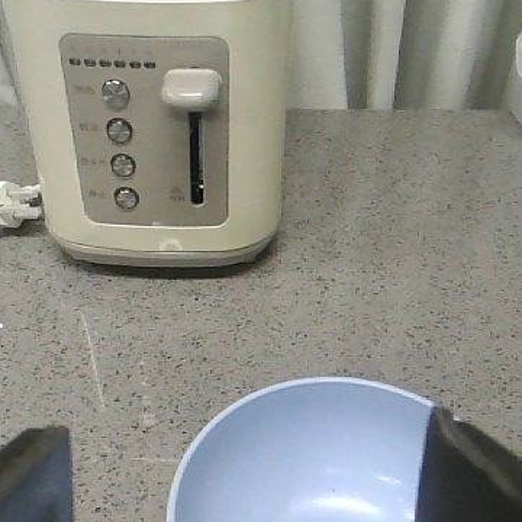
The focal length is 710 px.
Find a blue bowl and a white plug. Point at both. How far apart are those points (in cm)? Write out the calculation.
Blue bowl: at (292, 502), depth ≈ 31.2 cm
White plug: at (5, 205), depth ≈ 47.2 cm
Gap across the image ≈ 23.5 cm
Depth gap = 47.2 - 31.2 = 16.0 cm
Straight-line distance = √(gap across the image² + depth gap²) = √(23.5² + 16.0²) = 28.4 cm
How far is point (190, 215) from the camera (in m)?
0.411
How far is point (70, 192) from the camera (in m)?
0.409
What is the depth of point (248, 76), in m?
0.361
